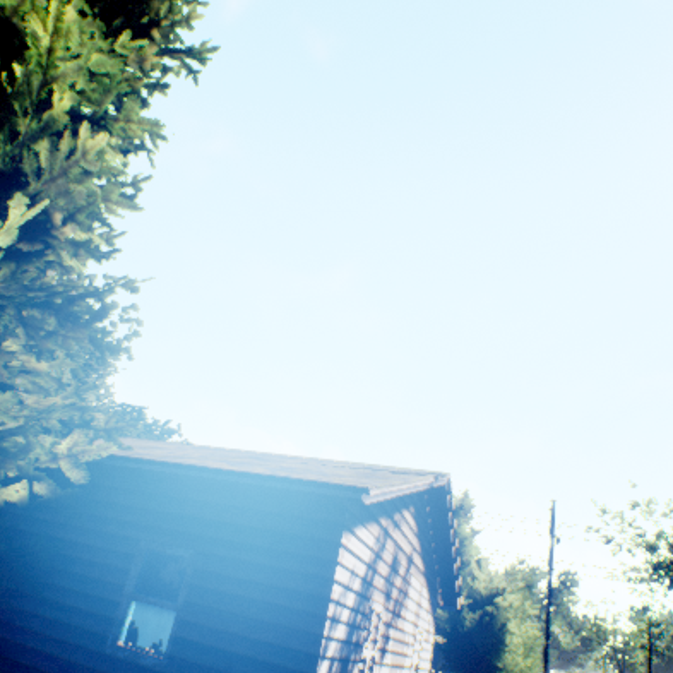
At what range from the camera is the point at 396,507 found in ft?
32.9

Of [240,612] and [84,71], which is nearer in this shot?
[240,612]

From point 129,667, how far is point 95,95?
8829mm

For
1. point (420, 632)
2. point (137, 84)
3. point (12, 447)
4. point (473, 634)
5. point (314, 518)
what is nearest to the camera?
point (12, 447)

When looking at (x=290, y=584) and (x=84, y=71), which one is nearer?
(x=290, y=584)

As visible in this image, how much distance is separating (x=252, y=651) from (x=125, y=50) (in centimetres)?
957

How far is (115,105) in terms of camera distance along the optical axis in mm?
11833

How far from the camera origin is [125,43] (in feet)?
31.5

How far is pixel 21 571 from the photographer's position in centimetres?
751

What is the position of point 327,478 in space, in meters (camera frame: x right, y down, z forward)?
(-0.13, 1.80, 6.65)

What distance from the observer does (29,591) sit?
25.6 ft

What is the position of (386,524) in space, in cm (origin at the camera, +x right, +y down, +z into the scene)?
(84, 333, 932)

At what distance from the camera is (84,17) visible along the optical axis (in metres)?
11.0

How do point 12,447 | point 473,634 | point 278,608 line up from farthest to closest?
point 473,634
point 278,608
point 12,447

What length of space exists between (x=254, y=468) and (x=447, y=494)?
6.82 m

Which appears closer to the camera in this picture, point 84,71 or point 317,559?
point 317,559

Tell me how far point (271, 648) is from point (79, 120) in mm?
8559

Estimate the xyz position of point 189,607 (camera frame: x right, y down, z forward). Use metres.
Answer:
(-2.06, 3.79, 7.05)

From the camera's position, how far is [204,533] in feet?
24.9

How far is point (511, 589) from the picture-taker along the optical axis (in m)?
20.3

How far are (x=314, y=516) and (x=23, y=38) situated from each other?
8.50 m

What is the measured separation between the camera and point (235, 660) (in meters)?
6.53

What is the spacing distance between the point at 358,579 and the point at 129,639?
44.0 feet
